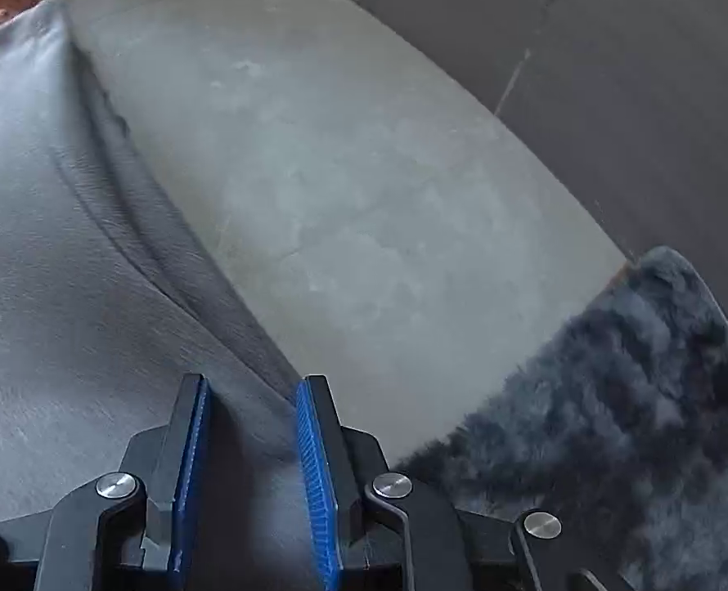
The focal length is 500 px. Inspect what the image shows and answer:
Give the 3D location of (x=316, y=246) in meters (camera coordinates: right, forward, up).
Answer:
(-0.069, 0.751, 0.072)

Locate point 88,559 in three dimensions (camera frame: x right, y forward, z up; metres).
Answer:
(-0.036, 0.058, -0.039)

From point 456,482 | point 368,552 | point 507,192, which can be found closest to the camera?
point 368,552

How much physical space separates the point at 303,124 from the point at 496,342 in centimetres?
48.9

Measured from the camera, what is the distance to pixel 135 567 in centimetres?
6.4

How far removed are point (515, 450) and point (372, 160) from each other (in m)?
0.520

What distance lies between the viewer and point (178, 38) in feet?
2.988

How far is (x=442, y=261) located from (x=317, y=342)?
24.4cm

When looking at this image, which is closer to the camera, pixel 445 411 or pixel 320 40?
pixel 445 411

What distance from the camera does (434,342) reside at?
0.730m

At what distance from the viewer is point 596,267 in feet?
2.884

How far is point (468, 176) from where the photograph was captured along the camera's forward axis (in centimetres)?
90.6

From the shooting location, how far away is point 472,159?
93.0cm

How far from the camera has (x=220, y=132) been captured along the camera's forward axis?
2.654ft

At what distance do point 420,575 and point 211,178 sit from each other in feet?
2.522

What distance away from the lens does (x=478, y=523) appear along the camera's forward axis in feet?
0.266

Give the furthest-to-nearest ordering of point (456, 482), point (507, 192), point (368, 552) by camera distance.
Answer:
point (507, 192)
point (456, 482)
point (368, 552)

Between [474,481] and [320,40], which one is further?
[320,40]

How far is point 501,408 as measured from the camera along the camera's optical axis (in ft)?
2.322

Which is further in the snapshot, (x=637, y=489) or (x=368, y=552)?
(x=637, y=489)

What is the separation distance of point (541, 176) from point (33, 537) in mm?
1023

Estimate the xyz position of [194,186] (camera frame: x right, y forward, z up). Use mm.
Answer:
(-257, 745, 167)

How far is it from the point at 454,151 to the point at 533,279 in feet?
0.928
